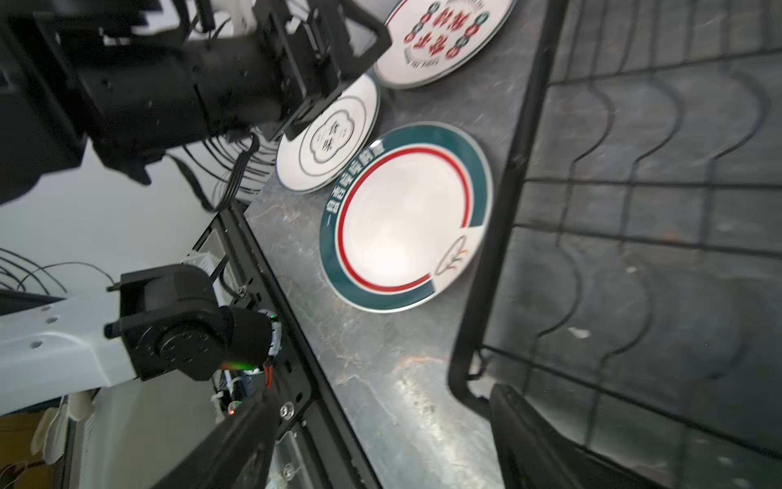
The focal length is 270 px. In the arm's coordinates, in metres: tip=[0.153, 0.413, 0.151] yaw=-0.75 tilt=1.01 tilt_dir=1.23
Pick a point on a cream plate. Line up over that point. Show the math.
Cream plate: pixel (441, 31)
Going straight down, the gripper lands at: (488, 389)
Gap right in the picture ≈ 0.000 m
Gap up in the picture ≈ 0.410 m
Picture right, in the arm's axes = (cos(yaw), sin(yaw)) = (cos(-0.75), sin(-0.75)) = (0.732, -0.682)
Picture up, in the arm's axes = (-sin(yaw), cos(yaw)) = (0.682, 0.732)
Move = gap right * picture right + gap up * picture up = 0.000 * (0.732, -0.682) + 0.410 * (0.682, 0.732) = (0.280, 0.300) m
Goal = tip + move = (0.153, 0.413) + (0.280, 0.300) = (0.433, 0.713) m
Distance to move = sqrt(0.280^2 + 0.300^2) = 0.410 m
Lined up already (within 0.02 m)? 0.410 >= 0.02, so no
